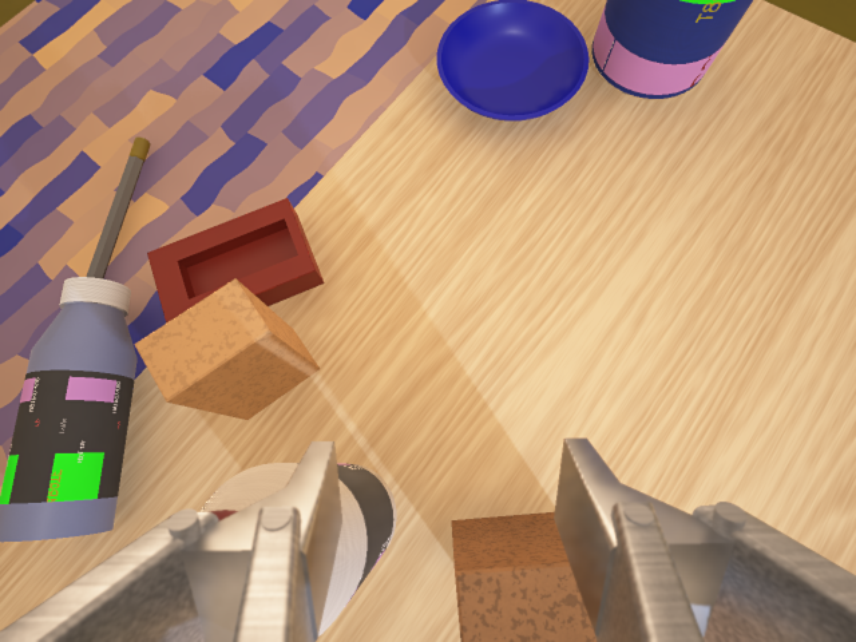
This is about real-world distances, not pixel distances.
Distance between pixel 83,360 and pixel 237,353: 9.8 centimetres
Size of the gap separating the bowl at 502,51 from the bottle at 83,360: 21.5 centimetres
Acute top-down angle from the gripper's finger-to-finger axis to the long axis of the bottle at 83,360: 88 deg
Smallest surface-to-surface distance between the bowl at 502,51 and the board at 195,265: 11.7 centimetres
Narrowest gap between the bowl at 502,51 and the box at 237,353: 16.6 centimetres
